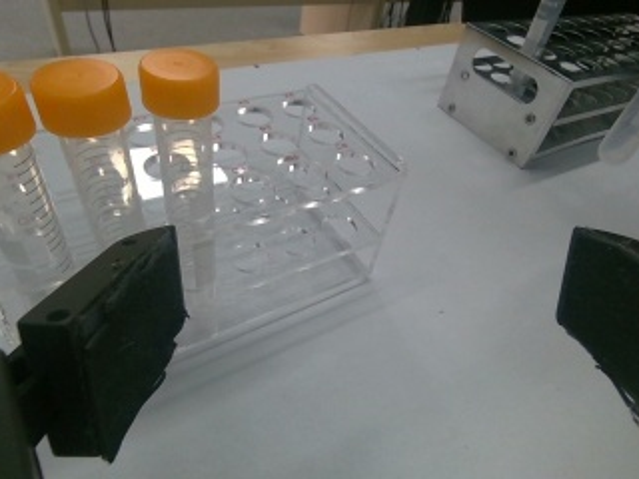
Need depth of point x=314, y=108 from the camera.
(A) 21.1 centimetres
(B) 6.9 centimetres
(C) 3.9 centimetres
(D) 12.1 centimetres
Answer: A
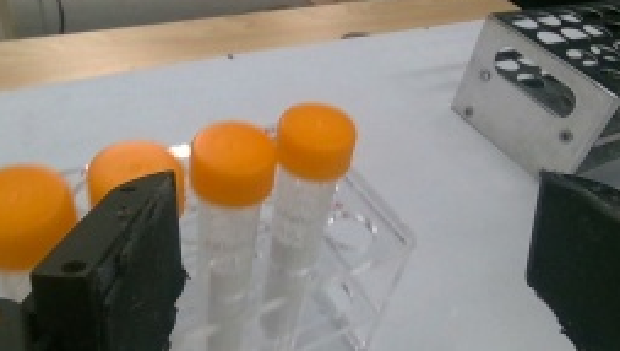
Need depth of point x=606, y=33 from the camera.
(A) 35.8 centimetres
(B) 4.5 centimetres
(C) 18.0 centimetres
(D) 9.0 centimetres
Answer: A
